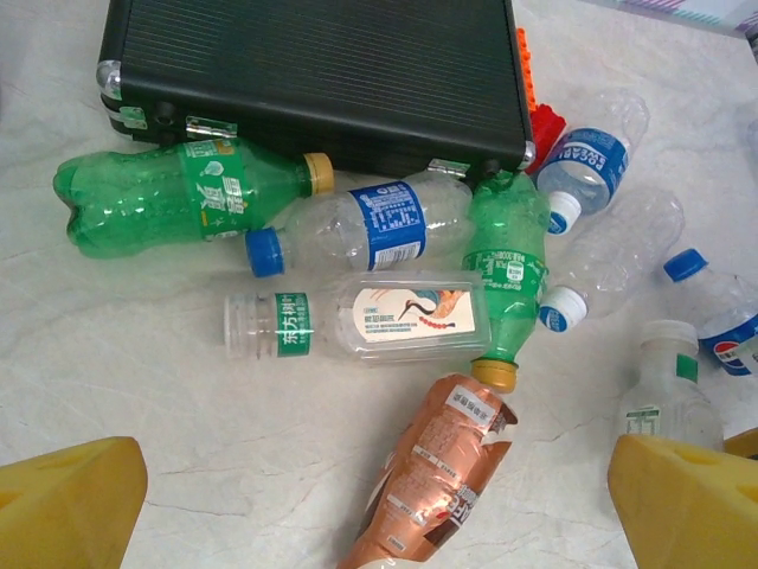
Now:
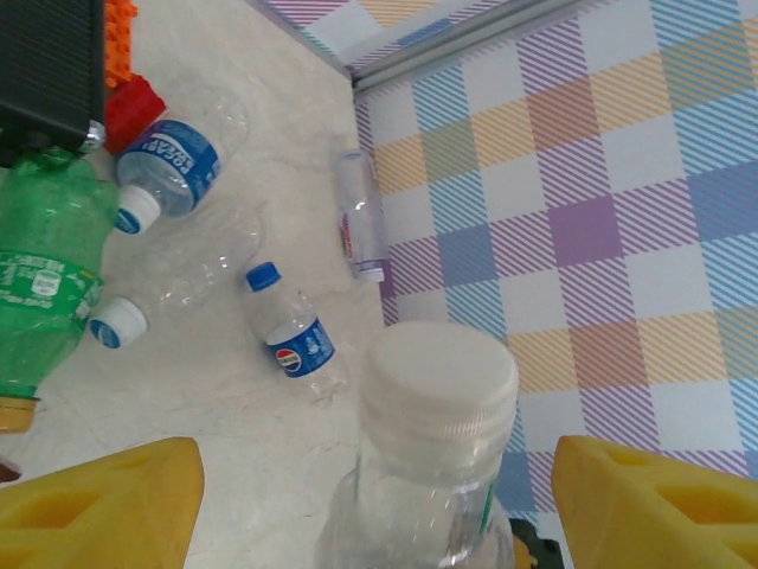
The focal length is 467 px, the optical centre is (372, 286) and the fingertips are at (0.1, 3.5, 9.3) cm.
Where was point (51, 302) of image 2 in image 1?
[520, 286]
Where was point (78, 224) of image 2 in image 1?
[527, 224]
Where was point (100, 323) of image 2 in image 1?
[548, 308]
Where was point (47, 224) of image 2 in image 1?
[507, 227]
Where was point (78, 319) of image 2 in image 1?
[537, 302]
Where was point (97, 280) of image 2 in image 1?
[546, 269]
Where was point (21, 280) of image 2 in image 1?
[499, 270]
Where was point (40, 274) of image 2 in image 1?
[510, 264]
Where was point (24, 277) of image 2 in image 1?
[500, 268]
